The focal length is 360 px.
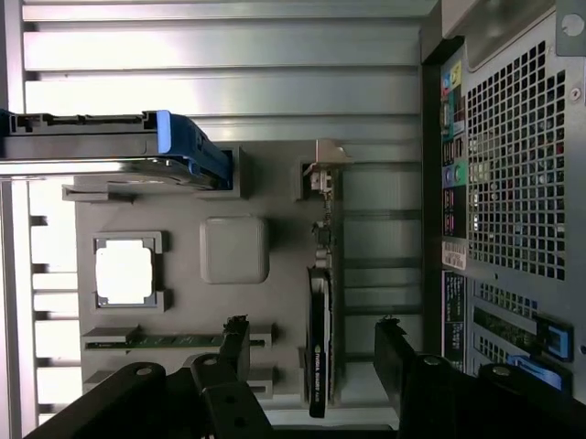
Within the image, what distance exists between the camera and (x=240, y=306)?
0.294 meters

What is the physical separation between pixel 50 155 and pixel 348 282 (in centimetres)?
22.6

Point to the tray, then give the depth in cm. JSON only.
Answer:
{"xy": [279, 207], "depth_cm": 29.2}

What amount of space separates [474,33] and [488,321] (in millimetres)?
193

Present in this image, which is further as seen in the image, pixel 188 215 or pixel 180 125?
pixel 188 215

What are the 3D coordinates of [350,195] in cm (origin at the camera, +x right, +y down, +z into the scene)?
(4.8, -2.4, 29.6)

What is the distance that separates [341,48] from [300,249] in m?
0.166

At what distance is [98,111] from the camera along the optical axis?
0.975 feet

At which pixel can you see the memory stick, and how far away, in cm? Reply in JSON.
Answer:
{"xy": [165, 339], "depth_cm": 28.3}

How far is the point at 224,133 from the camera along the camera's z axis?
0.296m

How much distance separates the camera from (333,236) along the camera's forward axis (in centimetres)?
21.9

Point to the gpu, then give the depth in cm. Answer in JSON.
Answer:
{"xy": [318, 303], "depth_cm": 21.8}

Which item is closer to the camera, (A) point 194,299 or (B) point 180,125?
(B) point 180,125

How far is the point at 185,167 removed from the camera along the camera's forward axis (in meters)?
0.162

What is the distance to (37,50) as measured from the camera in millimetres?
296

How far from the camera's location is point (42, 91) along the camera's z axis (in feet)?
0.975

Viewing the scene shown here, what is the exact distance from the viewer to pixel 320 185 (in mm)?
216

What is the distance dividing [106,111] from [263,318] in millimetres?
215

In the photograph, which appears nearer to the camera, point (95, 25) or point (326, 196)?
point (326, 196)

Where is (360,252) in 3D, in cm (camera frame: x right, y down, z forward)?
(5.6, 2.4, 29.8)
